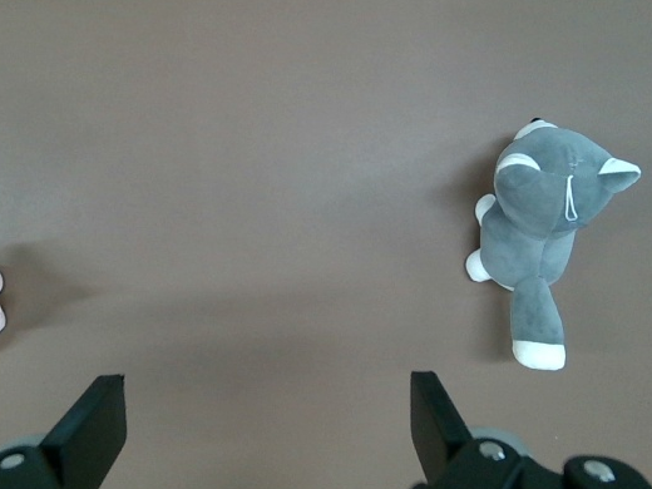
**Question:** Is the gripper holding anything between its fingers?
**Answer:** No, the gripper is not holding anything.

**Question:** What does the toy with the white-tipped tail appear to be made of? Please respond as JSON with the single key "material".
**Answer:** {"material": "soft plush fabric"}

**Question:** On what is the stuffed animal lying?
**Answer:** A plain, brownish-grey surface

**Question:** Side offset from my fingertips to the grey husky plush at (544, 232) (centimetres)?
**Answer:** 27.3 centimetres to the right.

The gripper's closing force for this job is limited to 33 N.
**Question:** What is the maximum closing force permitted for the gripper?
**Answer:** 33 N

